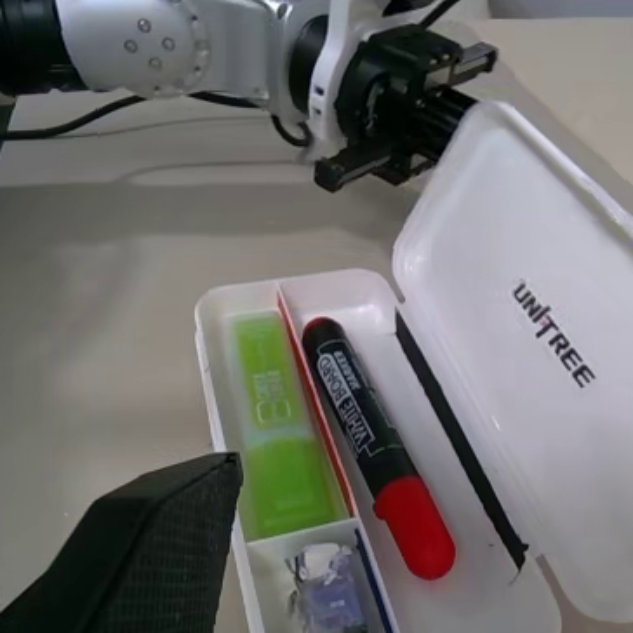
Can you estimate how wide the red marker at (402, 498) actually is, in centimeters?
The red marker at (402, 498) has a width of 1.7 cm.

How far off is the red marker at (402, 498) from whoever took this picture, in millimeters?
The camera is separated from the red marker at (402, 498) by 237 mm.

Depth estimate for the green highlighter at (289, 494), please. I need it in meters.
From the lens, the green highlighter at (289, 494) is about 0.233 m away.

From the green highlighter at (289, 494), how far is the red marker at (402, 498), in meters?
The distance separating the green highlighter at (289, 494) and the red marker at (402, 498) is roughly 0.038 m.

